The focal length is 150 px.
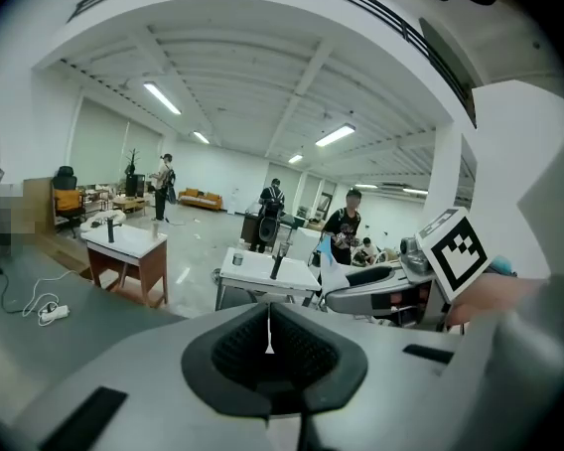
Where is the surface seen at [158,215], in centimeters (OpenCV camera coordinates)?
(-326.2, -30.4, 325.7)

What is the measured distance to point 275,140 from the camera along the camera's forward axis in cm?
394.5

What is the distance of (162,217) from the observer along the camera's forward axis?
3334mm

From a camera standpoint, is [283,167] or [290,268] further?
[283,167]

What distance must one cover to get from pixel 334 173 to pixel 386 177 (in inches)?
72.56

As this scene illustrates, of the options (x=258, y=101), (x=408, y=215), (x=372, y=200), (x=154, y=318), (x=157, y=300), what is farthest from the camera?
(x=372, y=200)

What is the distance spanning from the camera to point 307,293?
105.9 cm

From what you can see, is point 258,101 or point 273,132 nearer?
point 258,101

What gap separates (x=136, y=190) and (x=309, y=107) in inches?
188.94

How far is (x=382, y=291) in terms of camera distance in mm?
142

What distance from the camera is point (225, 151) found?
502.3cm

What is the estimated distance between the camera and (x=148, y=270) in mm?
874

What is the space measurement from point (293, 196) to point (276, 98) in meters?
3.600

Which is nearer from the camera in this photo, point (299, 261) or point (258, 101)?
point (299, 261)

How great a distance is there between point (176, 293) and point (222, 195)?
14.876 ft

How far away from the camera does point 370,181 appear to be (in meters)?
5.138

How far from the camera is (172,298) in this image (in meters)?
1.354

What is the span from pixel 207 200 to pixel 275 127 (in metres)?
3.645

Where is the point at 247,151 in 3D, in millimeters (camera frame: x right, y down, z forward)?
(-1199, -2682, 5042)

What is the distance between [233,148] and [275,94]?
3.347 meters

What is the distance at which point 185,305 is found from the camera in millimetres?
1342

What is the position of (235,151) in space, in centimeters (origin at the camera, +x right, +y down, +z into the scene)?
(-165.4, -273.6, 506.6)

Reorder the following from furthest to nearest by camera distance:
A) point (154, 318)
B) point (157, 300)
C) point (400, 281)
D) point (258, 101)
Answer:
point (258, 101)
point (157, 300)
point (154, 318)
point (400, 281)
